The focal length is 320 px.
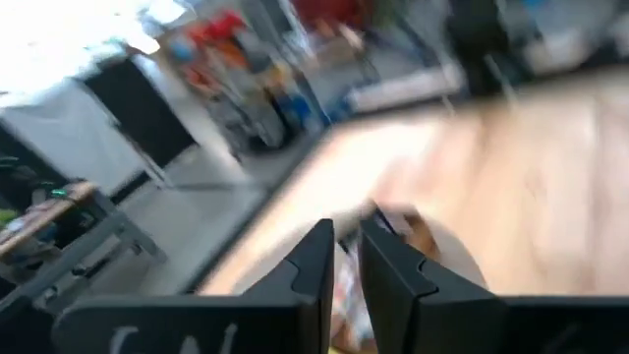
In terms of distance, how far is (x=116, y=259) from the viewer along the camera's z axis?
2.621 metres

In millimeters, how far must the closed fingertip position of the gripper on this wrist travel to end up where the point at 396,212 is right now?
280

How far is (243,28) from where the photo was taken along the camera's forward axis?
2.879m

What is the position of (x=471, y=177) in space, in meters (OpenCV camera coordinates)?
(0.227, -0.003, 0.466)

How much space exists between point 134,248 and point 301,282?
323.8 cm

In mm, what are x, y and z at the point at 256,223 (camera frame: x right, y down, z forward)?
(-125, 90, 651)

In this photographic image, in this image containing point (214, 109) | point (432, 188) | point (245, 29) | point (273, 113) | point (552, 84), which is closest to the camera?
point (432, 188)

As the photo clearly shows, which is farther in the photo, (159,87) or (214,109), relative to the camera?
(159,87)

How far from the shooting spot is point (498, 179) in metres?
0.436

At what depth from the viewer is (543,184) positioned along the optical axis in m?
0.392

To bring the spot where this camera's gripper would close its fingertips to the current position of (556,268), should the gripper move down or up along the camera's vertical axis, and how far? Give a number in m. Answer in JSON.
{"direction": "down", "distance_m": 0.067}

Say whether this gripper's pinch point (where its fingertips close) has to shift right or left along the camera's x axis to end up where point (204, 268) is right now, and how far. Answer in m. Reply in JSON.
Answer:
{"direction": "left", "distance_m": 0.213}

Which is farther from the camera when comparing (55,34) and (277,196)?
(55,34)

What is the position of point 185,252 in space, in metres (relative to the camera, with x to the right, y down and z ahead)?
(-1.083, 0.595, 2.603)

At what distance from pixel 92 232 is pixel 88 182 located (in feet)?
1.264

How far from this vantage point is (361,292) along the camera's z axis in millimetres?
287

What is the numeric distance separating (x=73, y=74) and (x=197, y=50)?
2.156m

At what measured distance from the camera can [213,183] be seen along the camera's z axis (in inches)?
143.63

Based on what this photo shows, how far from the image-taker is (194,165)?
15.355ft

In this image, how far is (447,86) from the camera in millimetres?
717

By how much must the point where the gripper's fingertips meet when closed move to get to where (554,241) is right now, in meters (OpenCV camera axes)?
(0.237, 0.045, 0.218)

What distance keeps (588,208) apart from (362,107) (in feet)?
1.959

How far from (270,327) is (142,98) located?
515.3cm

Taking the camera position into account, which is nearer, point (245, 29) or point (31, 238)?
point (31, 238)

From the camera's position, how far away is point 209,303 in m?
0.035

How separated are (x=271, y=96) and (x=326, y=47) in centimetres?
102.9

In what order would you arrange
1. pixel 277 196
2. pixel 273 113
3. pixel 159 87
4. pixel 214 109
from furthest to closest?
pixel 159 87
pixel 214 109
pixel 273 113
pixel 277 196
